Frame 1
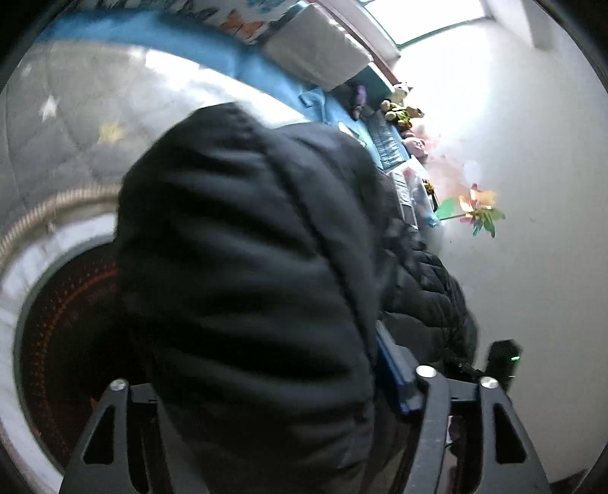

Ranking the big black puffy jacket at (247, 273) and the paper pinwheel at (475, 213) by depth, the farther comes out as the paper pinwheel.
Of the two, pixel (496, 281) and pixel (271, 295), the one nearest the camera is pixel (271, 295).
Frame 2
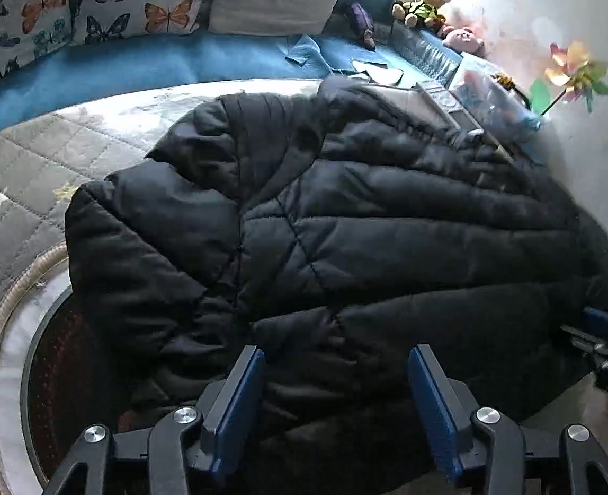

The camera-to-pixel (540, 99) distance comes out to four feet.
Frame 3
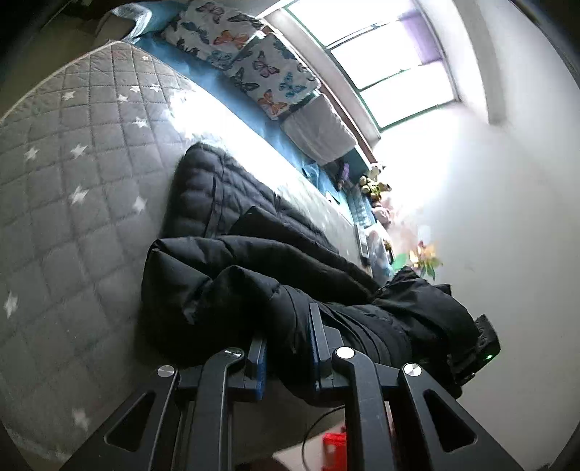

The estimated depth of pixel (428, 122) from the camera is nine feet.
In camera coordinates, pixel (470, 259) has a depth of six feet.
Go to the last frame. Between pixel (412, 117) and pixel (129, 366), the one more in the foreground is pixel (129, 366).
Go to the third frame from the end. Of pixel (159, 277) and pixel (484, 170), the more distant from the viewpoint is pixel (484, 170).
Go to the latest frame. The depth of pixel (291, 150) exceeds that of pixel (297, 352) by six feet.
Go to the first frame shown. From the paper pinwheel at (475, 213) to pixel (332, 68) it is five feet.
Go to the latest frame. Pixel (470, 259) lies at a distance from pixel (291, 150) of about seven feet.
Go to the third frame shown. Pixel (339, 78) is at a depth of eight feet.
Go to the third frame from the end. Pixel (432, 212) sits five feet from the camera.
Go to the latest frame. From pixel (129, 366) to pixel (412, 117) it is fifteen feet.
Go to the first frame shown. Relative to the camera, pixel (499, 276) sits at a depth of four feet.
